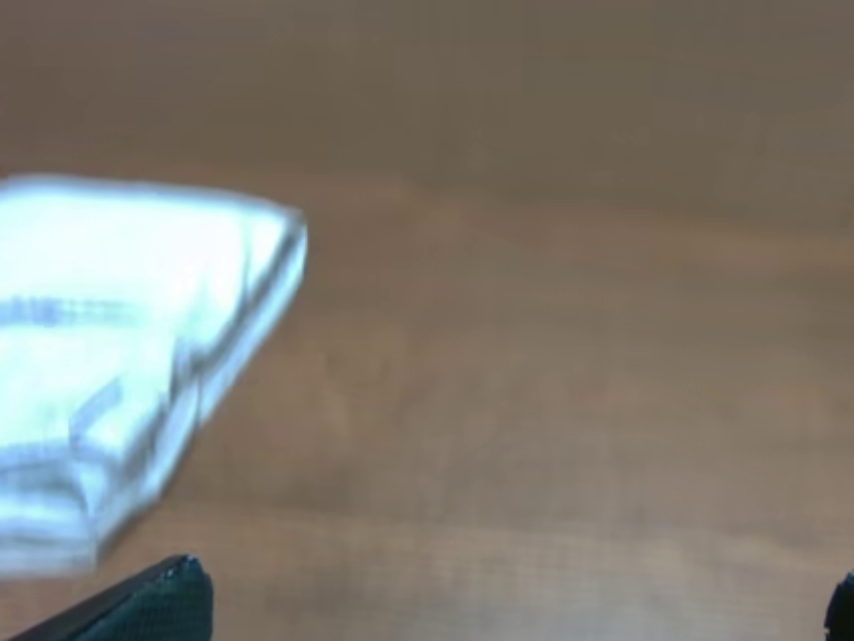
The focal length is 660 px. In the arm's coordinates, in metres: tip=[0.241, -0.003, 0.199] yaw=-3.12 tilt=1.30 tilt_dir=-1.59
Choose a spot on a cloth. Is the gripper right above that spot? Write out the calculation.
Cloth: pixel (87, 294)
Going straight down, the gripper lands: below the image
Error right in the image ≈ -0.234 m
Error up in the image ≈ 0.261 m
Image right, in the arm's axes = (cos(yaw), sin(yaw)) = (cos(-3.12), sin(-3.12)) = (-1.000, -0.022)
Image up, in the arm's axes = (-sin(yaw), cos(yaw)) = (0.022, -1.000)
Move = error right × image right + error up × image up = -0.234 × (-1.000, -0.022) + 0.261 × (0.022, -1.000) = (0.240, -0.256) m
Goal = tip + move = (0.241, -0.003) + (0.240, -0.256) = (0.481, -0.259) m
Distance to move = √(0.240² + (-0.256)²) = 0.351 m
Lined up (within 0.02 m)? 0.351 ≥ 0.02, so no
